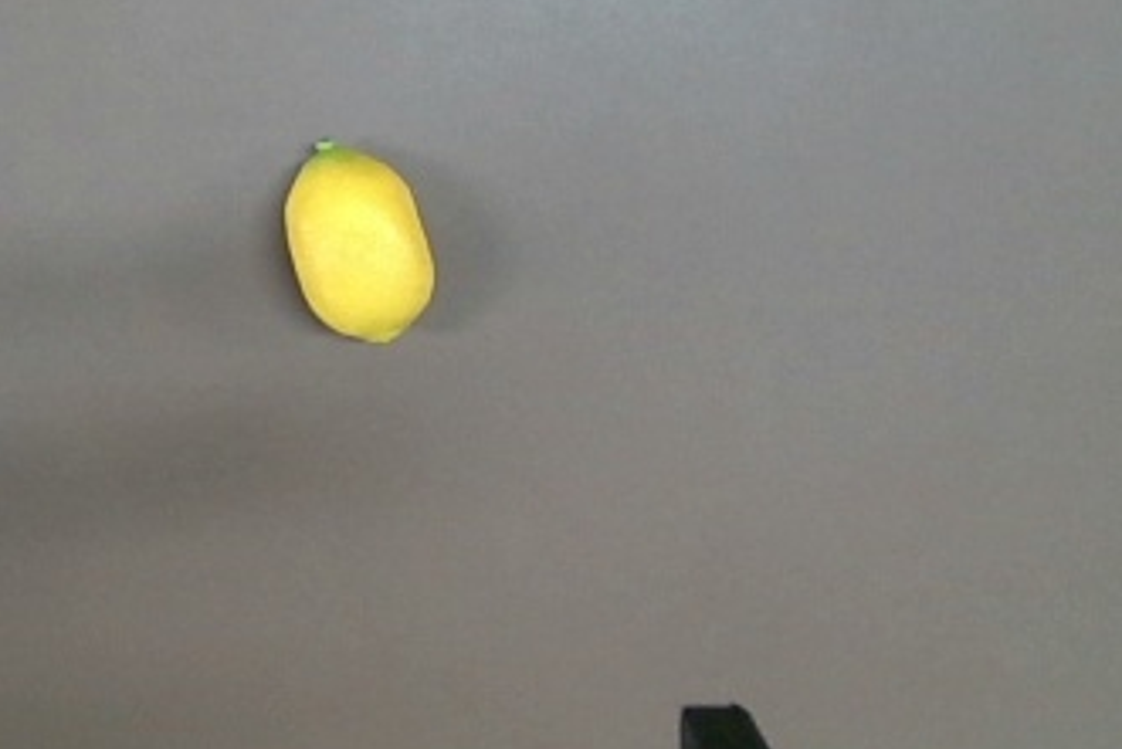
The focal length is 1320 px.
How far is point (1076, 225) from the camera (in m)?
0.612
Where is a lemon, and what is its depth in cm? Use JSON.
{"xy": [357, 242], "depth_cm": 56.1}
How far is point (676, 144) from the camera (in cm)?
61.1
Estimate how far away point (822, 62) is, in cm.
60.4
